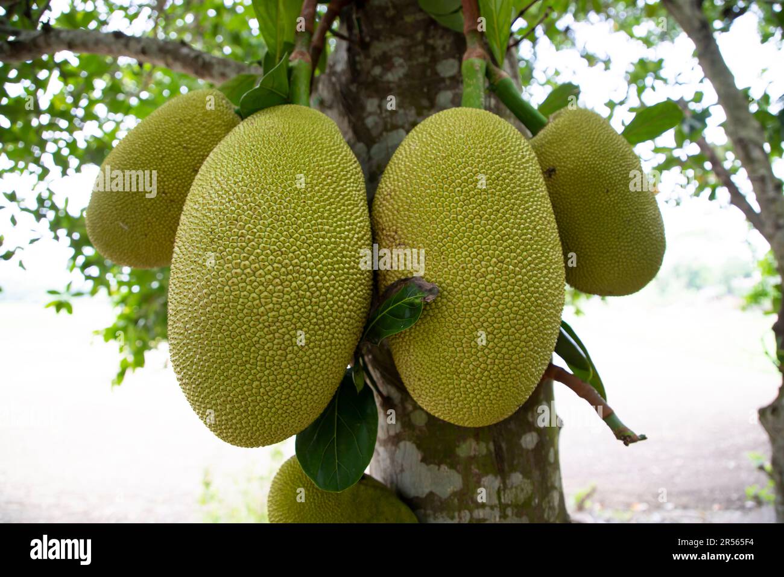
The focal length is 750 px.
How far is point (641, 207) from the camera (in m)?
1.007
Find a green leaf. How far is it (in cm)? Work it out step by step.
Location: (340, 438)
Opposite edges: (320, 488), (362, 388)
Size in pixels = sqrt((362 - 320)**2 + (488 - 388)**2) = 108 px
Physical size ~ 13.1 cm
Distance = focal length * physical size / size in pixels = 750 * 13.1 / 108 = 91.0 cm
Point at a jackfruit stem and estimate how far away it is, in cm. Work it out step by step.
Location: (594, 402)
Opposite edges: (549, 363), (637, 441)
Size in pixels = sqrt((637 - 549)**2 + (441 - 363)**2) = 118 px
Physical size ~ 14.8 cm
Distance = focal length * physical size / size in pixels = 750 * 14.8 / 118 = 94.1 cm
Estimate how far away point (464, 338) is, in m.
0.803
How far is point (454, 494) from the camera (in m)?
0.974
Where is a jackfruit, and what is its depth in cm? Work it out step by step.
Location: (269, 276)
Opposite edges: (243, 446), (293, 107)
Size in pixels = sqrt((293 - 243)**2 + (446 - 107)**2) = 343 px
Physical size ~ 36.3 cm
Distance = focal length * physical size / size in pixels = 750 * 36.3 / 343 = 79.4 cm
